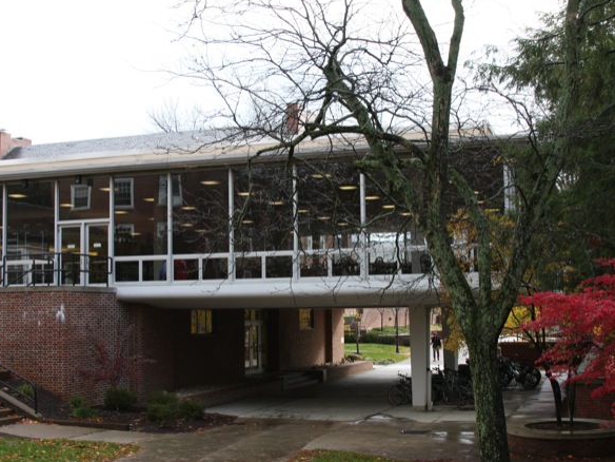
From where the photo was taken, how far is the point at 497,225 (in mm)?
14619

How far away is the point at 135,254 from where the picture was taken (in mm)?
22849

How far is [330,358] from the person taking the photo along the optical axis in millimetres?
37234

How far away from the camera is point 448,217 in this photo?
14223 millimetres

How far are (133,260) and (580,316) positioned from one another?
14.8 m

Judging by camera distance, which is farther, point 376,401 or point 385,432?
point 376,401

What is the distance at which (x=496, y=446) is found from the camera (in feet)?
36.0

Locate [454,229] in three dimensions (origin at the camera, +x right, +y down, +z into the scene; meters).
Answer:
(3.13, -0.03, 17.84)

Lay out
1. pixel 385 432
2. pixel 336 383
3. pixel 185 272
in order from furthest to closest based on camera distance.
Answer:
pixel 336 383 > pixel 185 272 > pixel 385 432

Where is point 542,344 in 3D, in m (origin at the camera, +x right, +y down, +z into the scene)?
(4.33, 2.08, 15.43)

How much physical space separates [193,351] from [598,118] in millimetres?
16124

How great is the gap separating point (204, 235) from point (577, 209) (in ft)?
36.1

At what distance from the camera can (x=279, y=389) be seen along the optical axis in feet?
93.8

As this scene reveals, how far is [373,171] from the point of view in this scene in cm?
2120

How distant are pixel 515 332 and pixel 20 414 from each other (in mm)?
10923

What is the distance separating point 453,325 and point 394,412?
182 inches

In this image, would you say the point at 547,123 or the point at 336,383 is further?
the point at 336,383

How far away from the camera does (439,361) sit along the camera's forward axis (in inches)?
1778

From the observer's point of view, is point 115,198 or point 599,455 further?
point 115,198

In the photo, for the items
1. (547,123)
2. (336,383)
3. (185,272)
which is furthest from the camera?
(336,383)

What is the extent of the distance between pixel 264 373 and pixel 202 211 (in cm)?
1025

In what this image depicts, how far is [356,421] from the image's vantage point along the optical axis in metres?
20.6

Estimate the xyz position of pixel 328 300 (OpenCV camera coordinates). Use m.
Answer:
(0.55, 1.86, 22.48)
